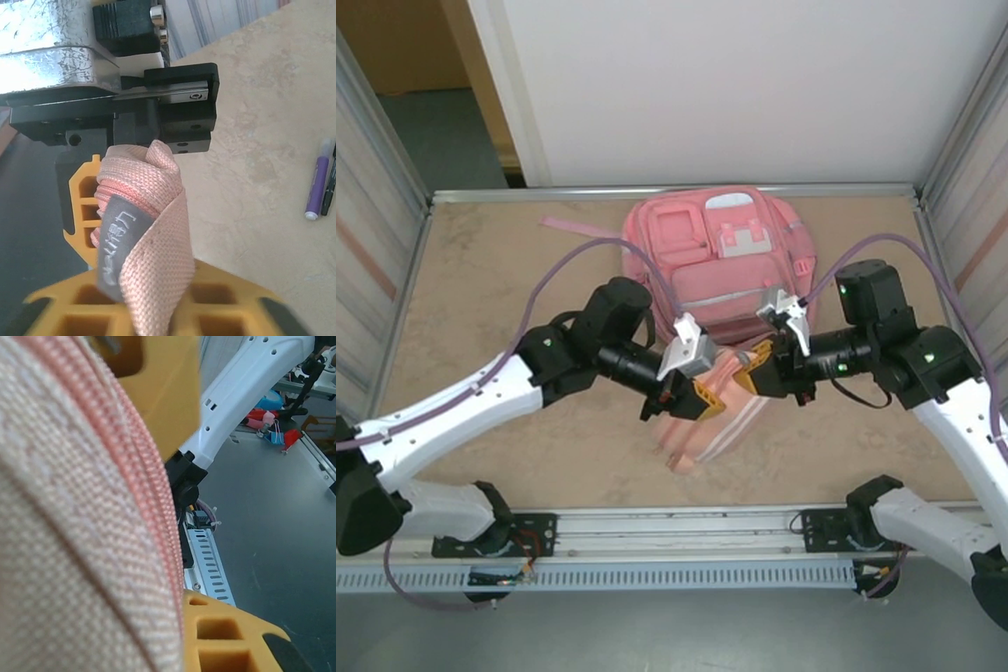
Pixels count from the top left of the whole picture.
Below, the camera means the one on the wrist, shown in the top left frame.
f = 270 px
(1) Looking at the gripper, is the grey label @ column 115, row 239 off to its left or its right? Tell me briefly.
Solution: Left!
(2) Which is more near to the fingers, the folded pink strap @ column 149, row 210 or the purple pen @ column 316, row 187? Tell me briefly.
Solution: The folded pink strap is the closer one.
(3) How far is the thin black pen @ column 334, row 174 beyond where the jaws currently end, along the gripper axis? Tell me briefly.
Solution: That'd be 0.272 m.
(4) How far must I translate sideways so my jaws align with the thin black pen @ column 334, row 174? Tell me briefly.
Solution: Just about 0.250 m right.
